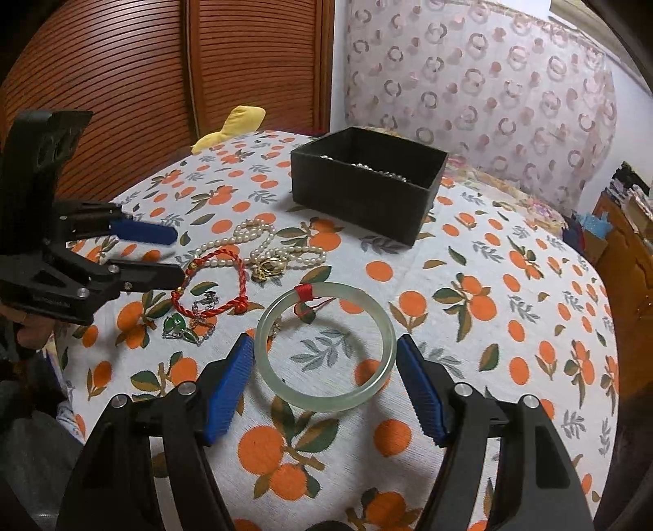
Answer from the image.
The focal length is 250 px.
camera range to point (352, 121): 199.5 centimeters
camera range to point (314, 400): 9.9 centimeters
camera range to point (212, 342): 14.4 centimeters
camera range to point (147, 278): 12.2 centimeters
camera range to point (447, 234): 22.4 centimeters
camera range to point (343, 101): 190.4 centimeters
